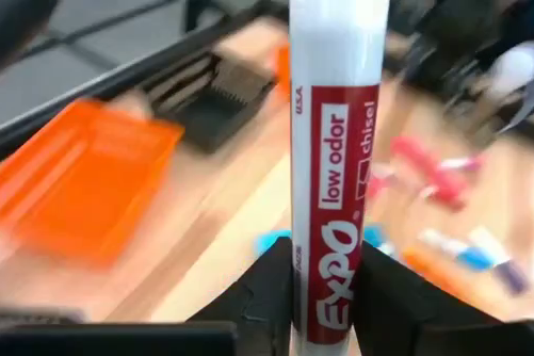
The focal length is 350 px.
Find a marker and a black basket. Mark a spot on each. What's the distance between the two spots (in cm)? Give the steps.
Marker: at (469, 255), depth ≈ 41.3 cm
Black basket: at (208, 92), depth ≈ 50.2 cm
Gap across the image ≈ 40.2 cm
Depth gap = 50.2 - 41.3 = 8.9 cm
Distance = sqrt(gap across the image^2 + depth gap^2) = sqrt(40.2^2 + 8.9^2) = 41.2 cm
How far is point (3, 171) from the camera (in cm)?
27.9
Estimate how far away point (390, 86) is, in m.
0.647
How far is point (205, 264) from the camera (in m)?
0.329
